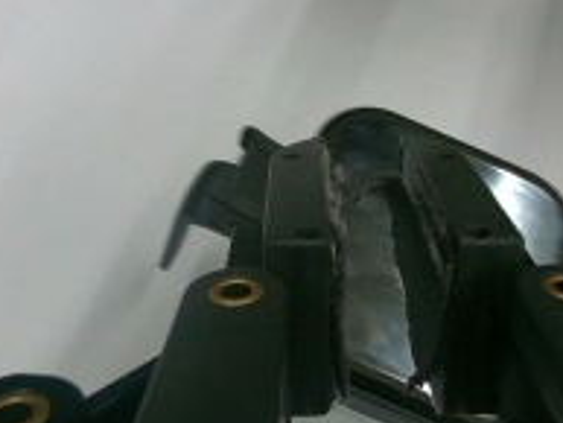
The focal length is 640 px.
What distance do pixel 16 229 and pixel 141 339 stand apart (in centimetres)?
6.1

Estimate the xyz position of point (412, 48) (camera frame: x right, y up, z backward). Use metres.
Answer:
(0.063, 0.078, -0.298)

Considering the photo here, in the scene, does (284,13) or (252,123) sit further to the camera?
(284,13)

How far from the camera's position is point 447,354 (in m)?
0.08

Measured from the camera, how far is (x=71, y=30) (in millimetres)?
274

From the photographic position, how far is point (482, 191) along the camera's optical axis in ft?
0.30

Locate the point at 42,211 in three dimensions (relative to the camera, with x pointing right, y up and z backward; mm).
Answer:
(-86, 0, -235)

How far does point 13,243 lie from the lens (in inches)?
8.96

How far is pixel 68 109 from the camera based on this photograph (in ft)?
0.84

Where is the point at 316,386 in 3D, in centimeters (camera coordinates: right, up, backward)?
(0.5, -2.2, -8.1)

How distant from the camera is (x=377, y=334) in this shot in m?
0.13

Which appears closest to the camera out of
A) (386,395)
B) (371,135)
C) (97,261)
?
(386,395)

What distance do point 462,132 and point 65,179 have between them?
0.549ft

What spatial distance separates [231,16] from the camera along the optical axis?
291 millimetres

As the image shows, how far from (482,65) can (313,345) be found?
0.834 feet

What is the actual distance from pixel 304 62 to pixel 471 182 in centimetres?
20.2

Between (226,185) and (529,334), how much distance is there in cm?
10.6

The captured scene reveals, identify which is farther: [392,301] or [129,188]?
[129,188]

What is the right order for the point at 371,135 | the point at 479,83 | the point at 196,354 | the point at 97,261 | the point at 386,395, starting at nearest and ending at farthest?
the point at 196,354 → the point at 386,395 → the point at 371,135 → the point at 97,261 → the point at 479,83

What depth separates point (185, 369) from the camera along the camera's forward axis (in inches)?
2.53

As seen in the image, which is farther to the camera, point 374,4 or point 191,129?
point 374,4

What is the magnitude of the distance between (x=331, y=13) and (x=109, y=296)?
0.553ft

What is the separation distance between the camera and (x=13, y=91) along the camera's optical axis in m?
0.26
